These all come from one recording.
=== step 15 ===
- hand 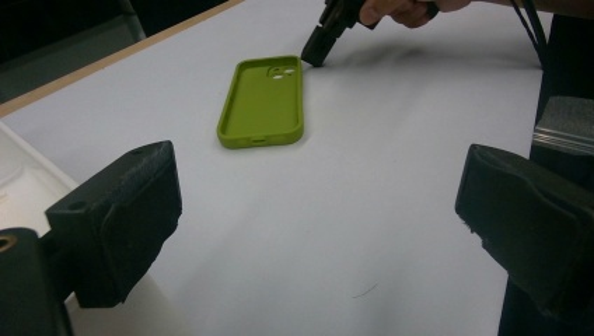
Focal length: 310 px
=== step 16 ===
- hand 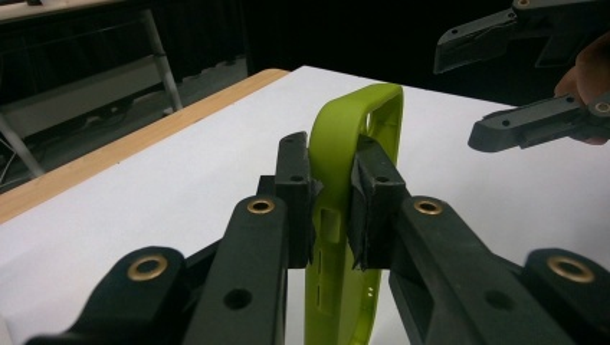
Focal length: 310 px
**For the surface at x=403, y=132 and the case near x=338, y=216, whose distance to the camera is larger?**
surface at x=403, y=132

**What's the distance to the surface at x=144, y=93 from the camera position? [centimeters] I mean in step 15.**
35.9

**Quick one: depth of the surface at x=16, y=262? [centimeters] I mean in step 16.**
28.1

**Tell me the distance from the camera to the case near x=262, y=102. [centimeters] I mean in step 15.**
31.1

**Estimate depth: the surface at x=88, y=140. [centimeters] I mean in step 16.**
176.4

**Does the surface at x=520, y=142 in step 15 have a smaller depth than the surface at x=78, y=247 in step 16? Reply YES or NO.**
YES

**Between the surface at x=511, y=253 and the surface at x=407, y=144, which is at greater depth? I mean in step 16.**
surface at x=407, y=144

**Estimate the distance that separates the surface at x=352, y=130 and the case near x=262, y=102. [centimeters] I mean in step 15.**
10.1

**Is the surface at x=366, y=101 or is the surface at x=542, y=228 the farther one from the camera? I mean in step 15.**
surface at x=366, y=101

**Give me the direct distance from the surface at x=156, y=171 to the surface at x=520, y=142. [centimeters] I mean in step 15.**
26.2

